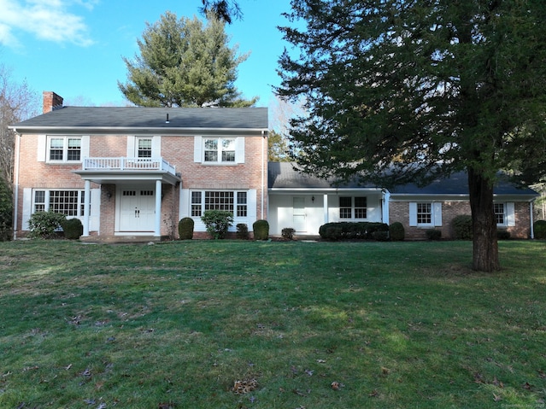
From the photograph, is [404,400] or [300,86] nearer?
[404,400]

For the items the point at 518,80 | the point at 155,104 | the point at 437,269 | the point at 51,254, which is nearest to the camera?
the point at 518,80

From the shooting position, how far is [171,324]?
4.81 m

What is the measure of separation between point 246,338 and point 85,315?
8.40ft

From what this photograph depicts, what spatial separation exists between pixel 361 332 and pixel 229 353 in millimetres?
1729

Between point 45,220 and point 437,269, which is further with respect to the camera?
point 45,220

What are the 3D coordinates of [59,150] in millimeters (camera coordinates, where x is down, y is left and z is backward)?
(-2664, 10577, -18003)

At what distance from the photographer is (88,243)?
45.4 ft

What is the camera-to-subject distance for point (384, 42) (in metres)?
6.21

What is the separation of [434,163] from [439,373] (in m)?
6.15

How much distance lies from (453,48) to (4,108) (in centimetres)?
3044

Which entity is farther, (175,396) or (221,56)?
(221,56)

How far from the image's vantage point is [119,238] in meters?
15.9

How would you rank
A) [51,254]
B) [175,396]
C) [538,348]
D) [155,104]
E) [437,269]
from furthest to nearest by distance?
1. [155,104]
2. [51,254]
3. [437,269]
4. [538,348]
5. [175,396]

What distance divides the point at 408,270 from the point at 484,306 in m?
2.84

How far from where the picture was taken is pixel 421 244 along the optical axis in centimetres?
1399

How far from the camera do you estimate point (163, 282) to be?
23.9 feet

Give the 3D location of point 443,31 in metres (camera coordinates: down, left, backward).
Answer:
(-2.86, -2.82, -6.01)

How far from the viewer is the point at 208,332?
15.0 ft

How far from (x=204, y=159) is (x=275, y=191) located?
4.10 metres

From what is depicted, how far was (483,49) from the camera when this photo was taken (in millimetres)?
5004

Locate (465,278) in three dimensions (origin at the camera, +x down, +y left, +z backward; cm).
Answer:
(155, -400, -757)

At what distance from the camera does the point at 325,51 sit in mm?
8791
